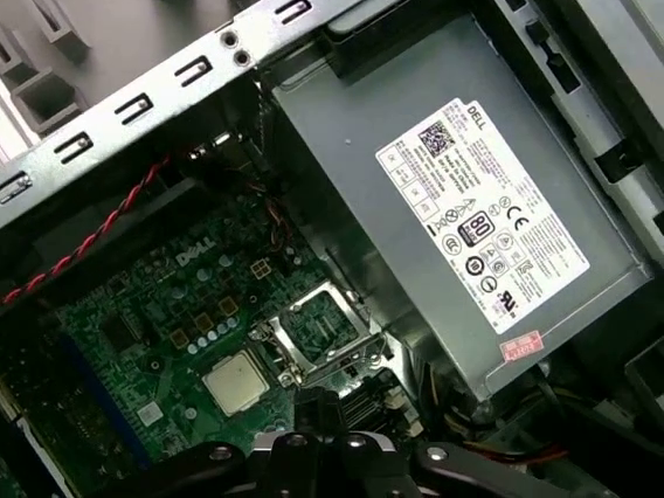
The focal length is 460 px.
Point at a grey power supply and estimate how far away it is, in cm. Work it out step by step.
Pixel: (504, 246)
Endpoints: (364, 77), (557, 346)
Span in pixels = √((557 − 364)² + (346 − 77)²) = 331 px
Real span ≈ 11.8 cm
Depth = focal length × real span ÷ span in pixels = 460 × 11.8 ÷ 331 = 16.4 cm
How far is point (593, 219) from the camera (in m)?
0.17
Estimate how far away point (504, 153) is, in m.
0.17
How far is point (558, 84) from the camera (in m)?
0.16
